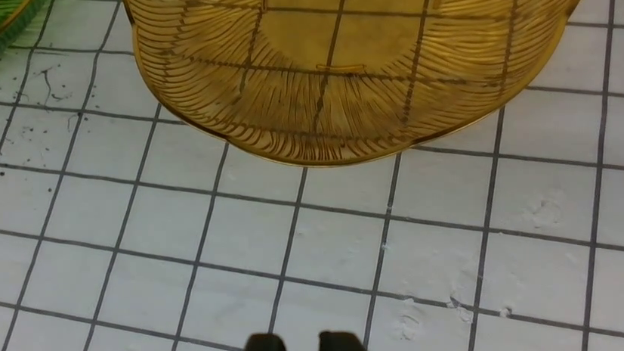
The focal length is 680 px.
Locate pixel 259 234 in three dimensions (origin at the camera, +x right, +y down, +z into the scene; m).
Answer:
(-0.028, 0.032, 0.363)

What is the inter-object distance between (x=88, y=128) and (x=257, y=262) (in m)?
0.14

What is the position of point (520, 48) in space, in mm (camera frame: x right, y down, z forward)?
(107, -65, 363)

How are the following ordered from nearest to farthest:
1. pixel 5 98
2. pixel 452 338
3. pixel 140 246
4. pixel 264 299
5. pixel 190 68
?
pixel 452 338 < pixel 264 299 < pixel 140 246 < pixel 190 68 < pixel 5 98

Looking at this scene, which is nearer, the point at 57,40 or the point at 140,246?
the point at 140,246

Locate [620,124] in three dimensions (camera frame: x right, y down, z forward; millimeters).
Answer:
(152, -25, 351)

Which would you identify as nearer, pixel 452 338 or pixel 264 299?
pixel 452 338

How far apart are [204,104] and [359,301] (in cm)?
13.9

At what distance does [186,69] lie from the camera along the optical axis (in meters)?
0.40

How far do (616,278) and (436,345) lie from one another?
88mm

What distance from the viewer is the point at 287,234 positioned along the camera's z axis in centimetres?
36.0

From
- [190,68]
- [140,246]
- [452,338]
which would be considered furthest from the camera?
[190,68]

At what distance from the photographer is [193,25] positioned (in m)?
0.41

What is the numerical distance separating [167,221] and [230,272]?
0.160 feet

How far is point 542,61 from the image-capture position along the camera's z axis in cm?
32.7

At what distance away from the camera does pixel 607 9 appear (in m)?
0.38

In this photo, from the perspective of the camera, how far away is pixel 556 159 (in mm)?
349

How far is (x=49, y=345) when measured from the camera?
0.36 metres

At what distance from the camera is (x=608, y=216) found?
0.34 metres

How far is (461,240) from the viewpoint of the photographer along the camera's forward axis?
1.123ft

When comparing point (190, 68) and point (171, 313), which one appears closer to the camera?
point (171, 313)

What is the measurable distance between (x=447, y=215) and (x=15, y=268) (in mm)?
241
